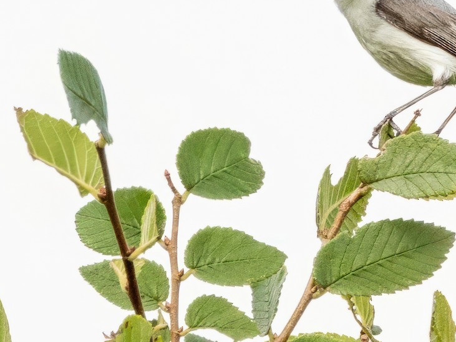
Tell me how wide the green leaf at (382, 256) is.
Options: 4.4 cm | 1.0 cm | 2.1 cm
2.1 cm
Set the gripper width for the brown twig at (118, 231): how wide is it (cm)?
0.2 cm
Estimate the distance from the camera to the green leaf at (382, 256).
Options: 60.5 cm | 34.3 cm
34.3 cm
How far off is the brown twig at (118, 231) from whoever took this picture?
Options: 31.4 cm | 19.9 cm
31.4 cm
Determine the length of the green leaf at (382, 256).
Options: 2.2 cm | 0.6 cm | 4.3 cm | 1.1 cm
4.3 cm
